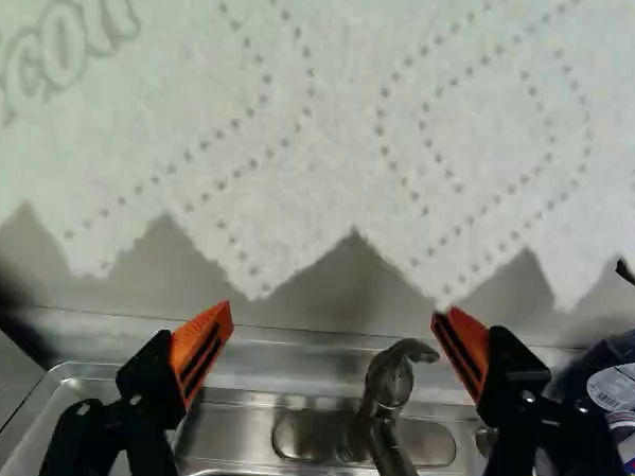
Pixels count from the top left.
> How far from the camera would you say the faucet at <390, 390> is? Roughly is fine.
approx. 10 inches
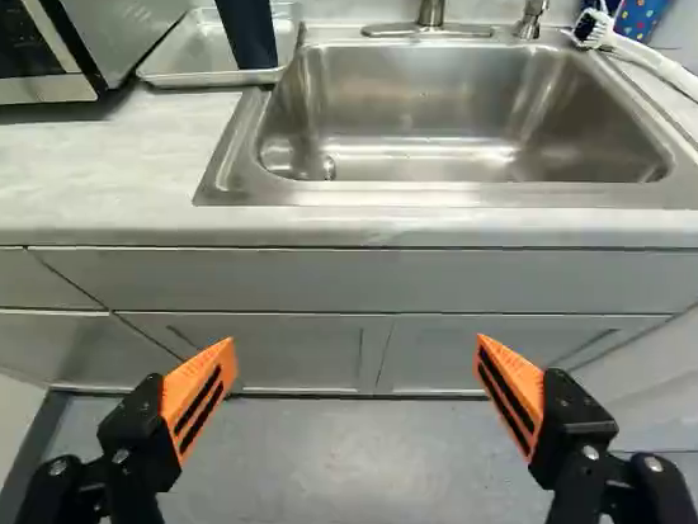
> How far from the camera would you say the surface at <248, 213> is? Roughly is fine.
approx. 13 inches
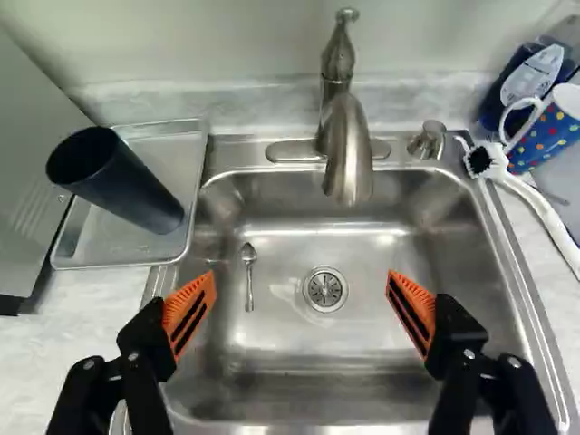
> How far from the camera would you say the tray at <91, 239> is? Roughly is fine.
approx. 15 inches
